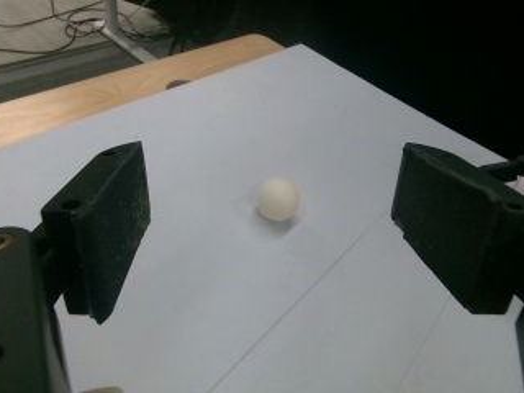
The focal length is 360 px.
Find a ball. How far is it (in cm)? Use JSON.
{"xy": [279, 198], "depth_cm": 31.8}
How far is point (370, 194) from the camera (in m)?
0.394
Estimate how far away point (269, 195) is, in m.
0.319
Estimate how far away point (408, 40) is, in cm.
114.6
